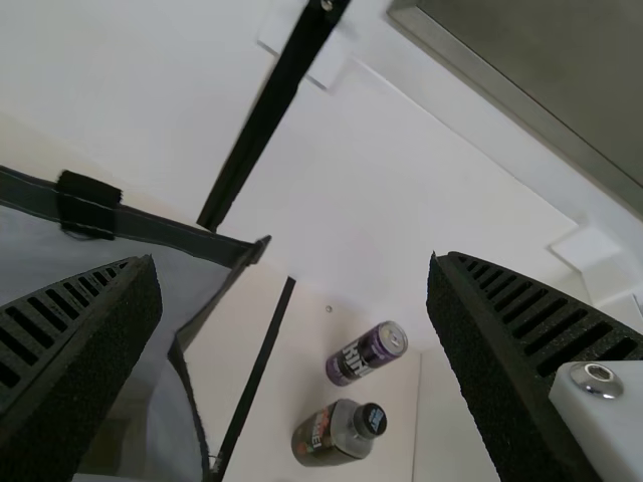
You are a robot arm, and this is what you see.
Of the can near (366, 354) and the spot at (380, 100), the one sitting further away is the can near (366, 354).
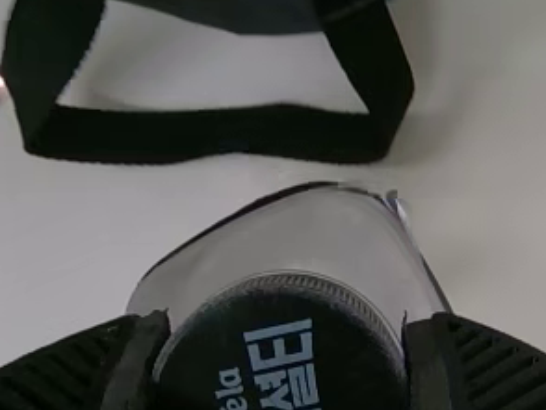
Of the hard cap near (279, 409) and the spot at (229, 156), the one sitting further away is the spot at (229, 156).
